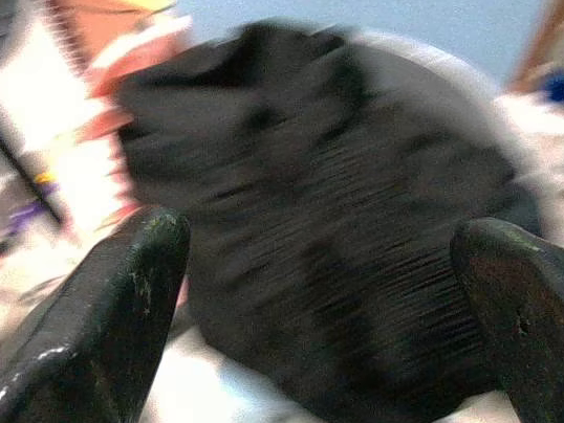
Prompt: What's the camera's distance to the point at (x=31, y=292) in meters? A rough figure will do.
Response: 0.92

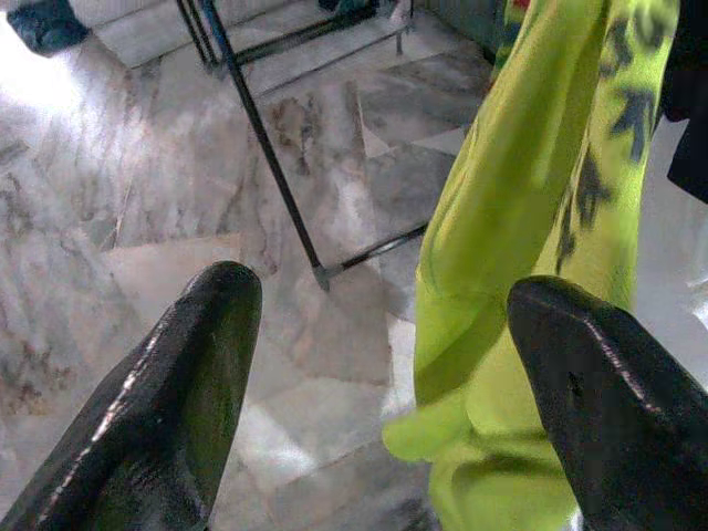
Prompt: What's the camera's distance to the point at (x=48, y=341) in meters? A rough figure will do.
Response: 0.89

